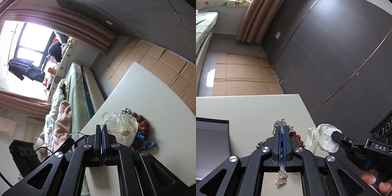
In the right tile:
I want to know how far point (328, 149) is from the camera. Report lengths in cm. Round it.
16
Compute the depth of point (293, 161) in camera coordinates. Report lengths in cm. Round it.
7
what's the real distance the dark wall near (339, 60) to the open black box near (204, 143)
Report lengths in cm. Round it.
76
Tell me how far into the scene the dark wall near (339, 60) sits, measured from the camera. Report lengths in cm. Round it.
61
Please report the distance between the lens and point (239, 61). Report lengths in cm. Round it.
100
Please report how much more distance separates the camera from the cream table near (246, 106) than from the open black box near (204, 143). Report lengths in cm. Round it.
12
How far back from the lens is the butterfly brooch near (281, 179) in cm? Round it.
18
depth from camera for point (356, 160)
Report lengths in cm. Round it.
16
